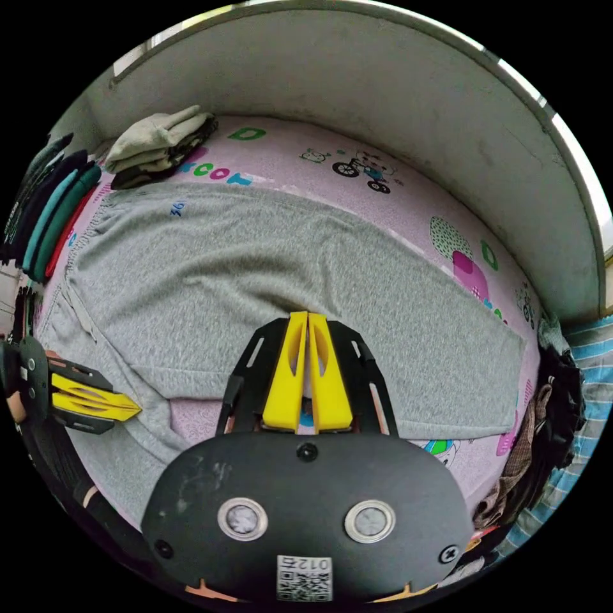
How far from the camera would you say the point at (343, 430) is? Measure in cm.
6cm
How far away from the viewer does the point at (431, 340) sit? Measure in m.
0.23m
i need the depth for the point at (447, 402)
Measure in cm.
21cm
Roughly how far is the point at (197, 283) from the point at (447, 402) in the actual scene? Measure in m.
0.41m
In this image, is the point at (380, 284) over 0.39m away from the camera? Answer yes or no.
No
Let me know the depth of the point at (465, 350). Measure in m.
0.24m
